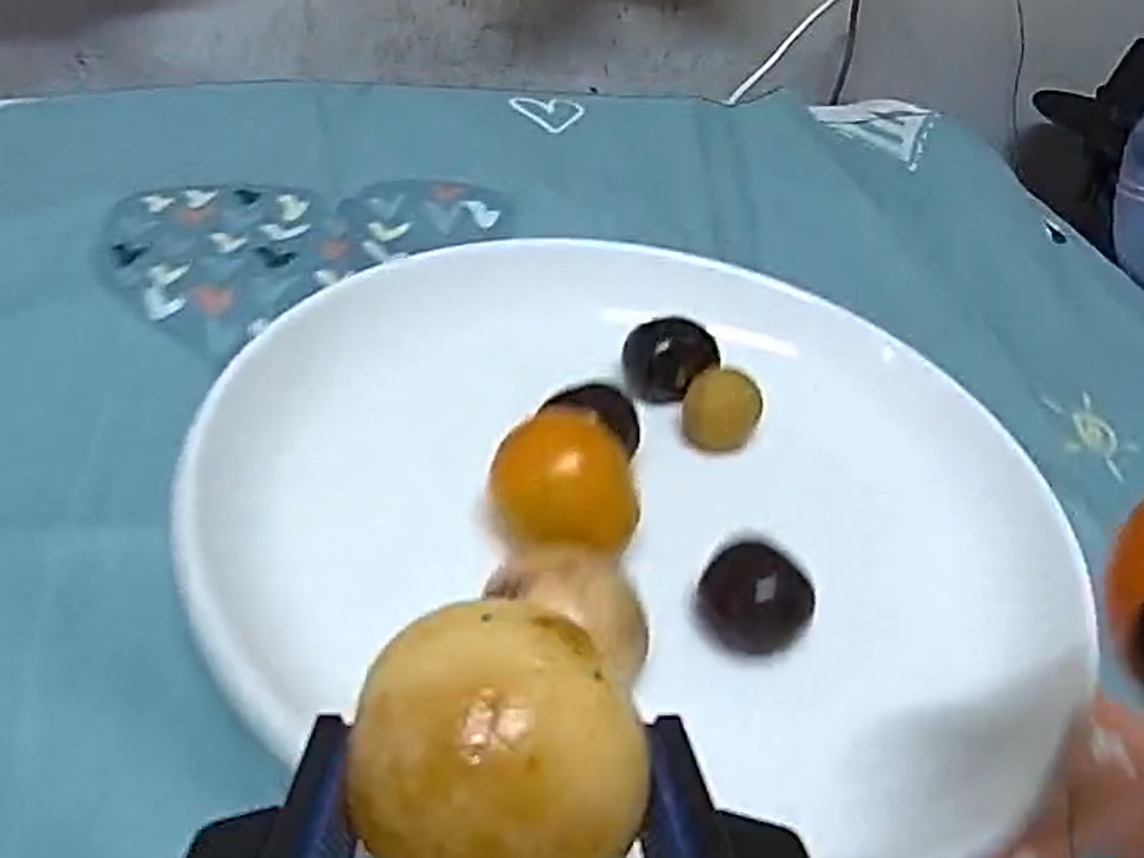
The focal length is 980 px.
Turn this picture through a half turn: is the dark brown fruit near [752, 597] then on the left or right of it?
left
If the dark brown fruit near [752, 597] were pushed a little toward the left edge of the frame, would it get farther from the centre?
no
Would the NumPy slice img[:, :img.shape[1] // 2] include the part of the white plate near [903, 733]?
no
